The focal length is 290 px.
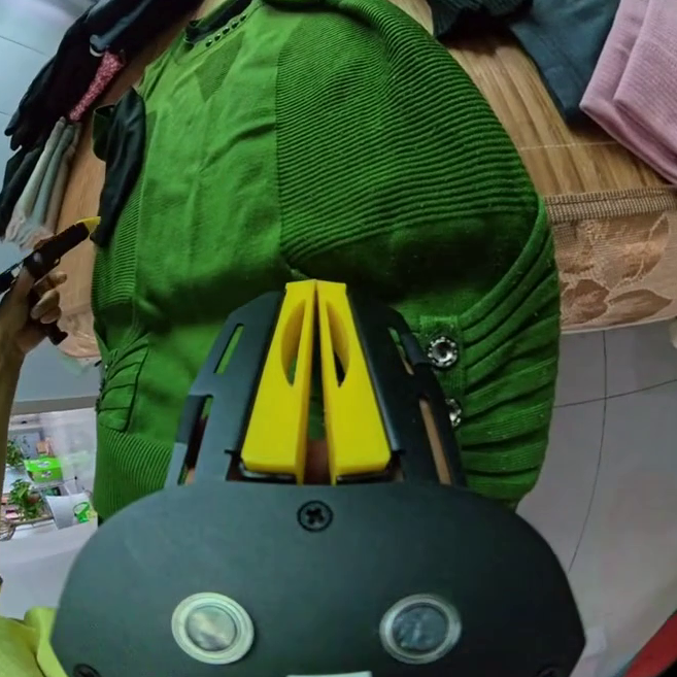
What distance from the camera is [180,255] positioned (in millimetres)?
288

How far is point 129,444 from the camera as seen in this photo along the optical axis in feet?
0.968

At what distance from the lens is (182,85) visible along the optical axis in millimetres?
316

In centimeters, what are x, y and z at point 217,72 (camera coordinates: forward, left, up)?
(27.9, 17.7, 38.7)

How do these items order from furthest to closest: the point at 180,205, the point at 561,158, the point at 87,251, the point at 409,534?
the point at 87,251
the point at 180,205
the point at 561,158
the point at 409,534

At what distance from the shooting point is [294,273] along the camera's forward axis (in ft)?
0.755

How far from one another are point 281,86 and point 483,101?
21.8 cm

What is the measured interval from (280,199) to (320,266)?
0.074 m

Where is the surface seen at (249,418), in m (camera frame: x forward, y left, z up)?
(0.072, 0.023, -0.022)

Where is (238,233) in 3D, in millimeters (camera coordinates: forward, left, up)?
(245, 94, 97)

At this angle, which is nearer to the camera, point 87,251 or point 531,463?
point 531,463

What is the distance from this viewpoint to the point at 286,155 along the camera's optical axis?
0.743ft

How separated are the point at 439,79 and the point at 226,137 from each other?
0.237 metres

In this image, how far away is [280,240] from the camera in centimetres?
22.6

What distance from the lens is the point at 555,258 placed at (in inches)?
5.99

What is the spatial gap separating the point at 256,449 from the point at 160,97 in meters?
0.629

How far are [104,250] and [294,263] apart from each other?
0.407m

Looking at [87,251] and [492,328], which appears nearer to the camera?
[492,328]

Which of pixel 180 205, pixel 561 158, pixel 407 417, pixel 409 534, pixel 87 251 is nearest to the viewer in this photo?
pixel 409 534

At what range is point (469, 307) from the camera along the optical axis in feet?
0.594

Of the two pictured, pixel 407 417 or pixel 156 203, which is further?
pixel 156 203

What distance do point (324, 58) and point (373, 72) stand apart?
0.245 feet

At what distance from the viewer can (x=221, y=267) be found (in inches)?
10.14
